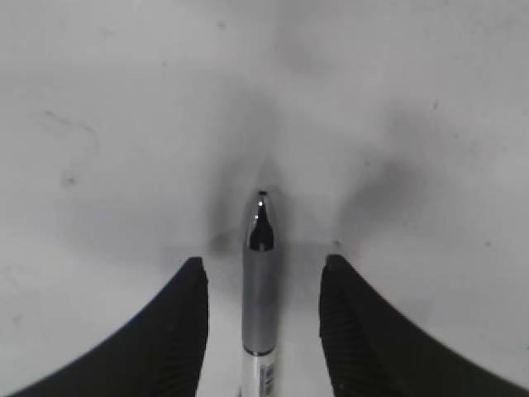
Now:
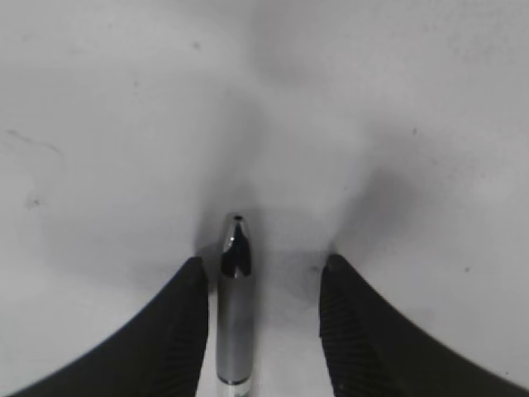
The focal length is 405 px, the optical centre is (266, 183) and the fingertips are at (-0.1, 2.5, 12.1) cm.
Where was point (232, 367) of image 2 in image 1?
[258, 339]
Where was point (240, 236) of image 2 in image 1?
[264, 212]
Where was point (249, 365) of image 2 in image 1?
[273, 339]
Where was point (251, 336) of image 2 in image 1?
[276, 309]
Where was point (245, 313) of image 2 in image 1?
[269, 287]
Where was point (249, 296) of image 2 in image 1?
[273, 270]
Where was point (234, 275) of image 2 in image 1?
[259, 249]
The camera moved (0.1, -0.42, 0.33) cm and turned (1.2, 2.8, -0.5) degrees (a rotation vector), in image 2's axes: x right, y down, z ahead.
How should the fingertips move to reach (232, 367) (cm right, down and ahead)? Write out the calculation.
Match in image 1: (258, 339)
Lens distortion: small
With the camera's turn undone = (258, 339) rotated by (-1.2, -2.8, 0.5) degrees = (237, 349)
Parallax in y = 349 - 367 = -18 px
Pixels from centre = 349 - 183 = 166 px
Depth = (focal length · move down - pixels from centre · move ahead) / parallax = (405 · (-0.42) - 166 · 0.33) / (-18) = (-170.1 - 54.78) / (-18) = -224.88 / (-18) = 12.5 cm
Right of the camera = (x - centre x) · depth / focal length = (232 - 266) · 12.5 / 405 = -1.0 cm
Down from the camera = (y - centre y) · depth / focal length = (367 - 183) · 12.5 / 405 = 5.7 cm
Offset = (right, down, depth) - fingertips = (-1.0, 5.7, 12.5) - (-0.1, 2.5, 12.1) = (-0.9, 3.2, 0.4) cm
If I closed now, would that point be between the fingertips? no
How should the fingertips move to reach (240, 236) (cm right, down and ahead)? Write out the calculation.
Match in image 1: (264, 212)
Lens distortion: small
With the camera's turn undone = (264, 212) rotated by (-1.2, -2.8, 0.5) degrees = (244, 220)
Parallax in y = 220 - 236 = -16 px
Pixels from centre = 220 - 183 = 37 px
Depth = (focal length · move down - pixels from centre · move ahead) / parallax = (405 · (-0.42) - 37 · 0.33) / (-16) = (-170.1 - 12.21) / (-16) = -182.31 / (-16) = 11.4 cm
Right of the camera = (x - centre x) · depth / focal length = (240 - 266) · 11.4 / 405 = -0.7 cm
Down from the camera = (y - centre y) · depth / focal length = (236 - 183) · 11.4 / 405 = 1.5 cm
Offset = (right, down, depth) - fingertips = (-0.7, 1.5, 11.4) - (-0.1, 2.5, 12.1) = (-0.6, -1.0, -0.7) cm
If I closed now, would that point be between the fingertips? maybe
